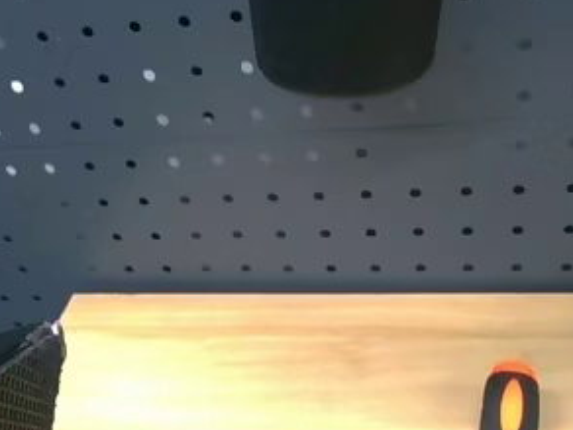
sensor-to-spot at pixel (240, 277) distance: 47.0 centimeters
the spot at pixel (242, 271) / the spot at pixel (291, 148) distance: 9.7 centimeters
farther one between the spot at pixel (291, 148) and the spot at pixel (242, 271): The spot at pixel (242, 271)
